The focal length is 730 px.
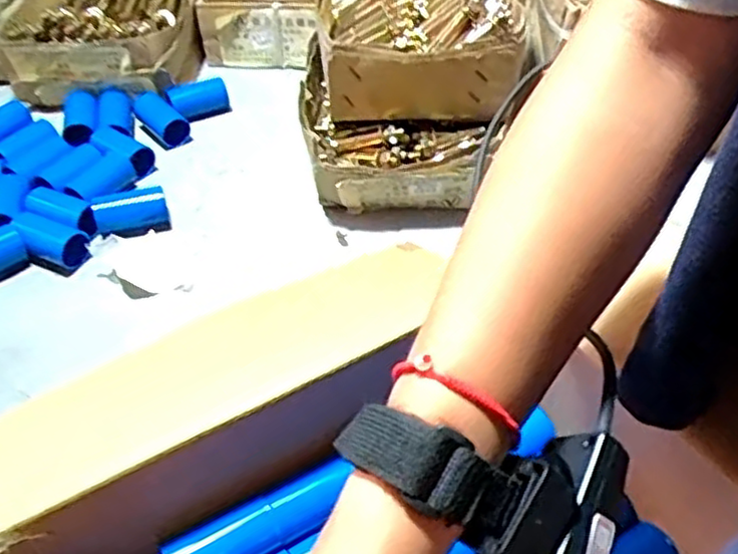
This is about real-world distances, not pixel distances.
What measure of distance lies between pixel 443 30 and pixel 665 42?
1.095 ft

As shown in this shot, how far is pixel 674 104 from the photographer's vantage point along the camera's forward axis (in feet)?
0.850

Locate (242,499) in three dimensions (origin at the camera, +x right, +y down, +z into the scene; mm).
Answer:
(-62, 109, 361)

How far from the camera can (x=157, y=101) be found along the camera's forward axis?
659 millimetres

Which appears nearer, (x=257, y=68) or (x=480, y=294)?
(x=480, y=294)

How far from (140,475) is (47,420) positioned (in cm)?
9.5

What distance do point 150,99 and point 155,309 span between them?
0.229 meters

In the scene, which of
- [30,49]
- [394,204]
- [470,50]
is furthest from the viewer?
[30,49]

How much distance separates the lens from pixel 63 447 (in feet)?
1.297

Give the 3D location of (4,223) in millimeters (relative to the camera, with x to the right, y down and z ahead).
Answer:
(-265, -39, 534)

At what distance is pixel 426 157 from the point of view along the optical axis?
22.08 inches

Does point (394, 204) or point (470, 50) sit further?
point (394, 204)

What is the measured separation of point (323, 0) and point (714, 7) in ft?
1.329

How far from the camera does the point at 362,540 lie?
0.231 m

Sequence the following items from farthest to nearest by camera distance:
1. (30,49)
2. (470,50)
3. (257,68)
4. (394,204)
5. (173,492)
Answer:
(257,68), (30,49), (394,204), (470,50), (173,492)

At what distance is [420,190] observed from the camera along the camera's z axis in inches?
22.37

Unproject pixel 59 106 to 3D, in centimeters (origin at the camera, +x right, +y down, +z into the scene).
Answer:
(-28.1, -15.4, 66.6)

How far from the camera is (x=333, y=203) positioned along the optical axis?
1.938ft

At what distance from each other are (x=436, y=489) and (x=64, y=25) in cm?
60.8

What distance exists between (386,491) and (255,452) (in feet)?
0.433

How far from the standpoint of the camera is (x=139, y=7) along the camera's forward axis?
29.55 inches

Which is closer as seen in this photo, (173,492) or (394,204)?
(173,492)

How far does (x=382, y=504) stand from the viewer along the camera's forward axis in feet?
0.760
